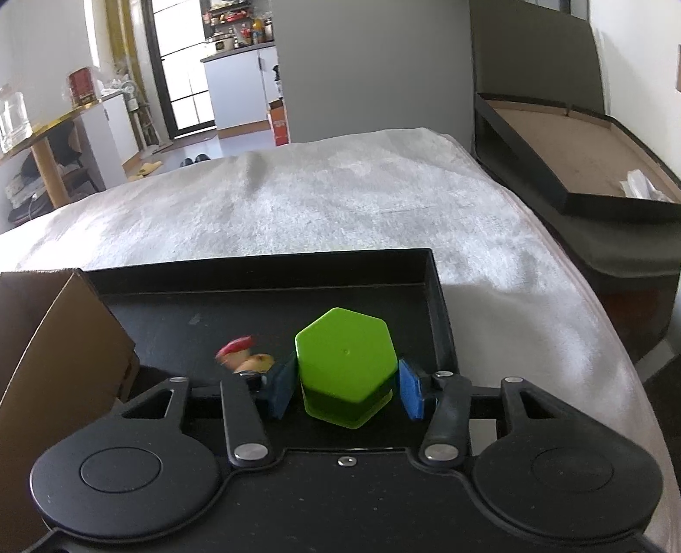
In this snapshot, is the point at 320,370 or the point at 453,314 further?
the point at 453,314

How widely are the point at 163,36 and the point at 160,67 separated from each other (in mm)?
318

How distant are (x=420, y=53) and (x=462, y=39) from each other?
209 mm

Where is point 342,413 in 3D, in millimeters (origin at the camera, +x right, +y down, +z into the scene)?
(1, 53, 118)

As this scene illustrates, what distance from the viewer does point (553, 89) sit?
48.7 cm

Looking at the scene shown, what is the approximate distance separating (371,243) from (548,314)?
16.0 centimetres

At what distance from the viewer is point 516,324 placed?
0.189 m

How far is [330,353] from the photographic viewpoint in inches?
4.92

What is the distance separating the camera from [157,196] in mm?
471

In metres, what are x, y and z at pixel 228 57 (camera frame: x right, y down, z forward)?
(-0.831, -1.620, 1.897)

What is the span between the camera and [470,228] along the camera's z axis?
279 millimetres

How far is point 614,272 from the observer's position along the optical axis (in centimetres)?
25.0

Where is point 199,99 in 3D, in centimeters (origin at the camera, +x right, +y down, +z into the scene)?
(-129.0, -162.5, 244.3)

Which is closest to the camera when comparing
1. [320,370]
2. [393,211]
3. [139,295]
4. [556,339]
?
[320,370]

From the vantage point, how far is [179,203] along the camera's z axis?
1.422 ft

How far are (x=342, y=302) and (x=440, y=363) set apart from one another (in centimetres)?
8.1

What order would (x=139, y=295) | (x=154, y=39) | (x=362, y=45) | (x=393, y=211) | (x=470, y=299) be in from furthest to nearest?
(x=154, y=39) > (x=362, y=45) > (x=393, y=211) > (x=139, y=295) > (x=470, y=299)

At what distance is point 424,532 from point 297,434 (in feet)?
0.439

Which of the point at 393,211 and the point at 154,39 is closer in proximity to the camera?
the point at 393,211

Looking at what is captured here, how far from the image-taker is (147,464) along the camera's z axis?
0.046 m

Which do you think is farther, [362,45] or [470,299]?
[362,45]

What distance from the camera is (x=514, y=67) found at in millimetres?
478

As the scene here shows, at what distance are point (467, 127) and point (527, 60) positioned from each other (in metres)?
0.905
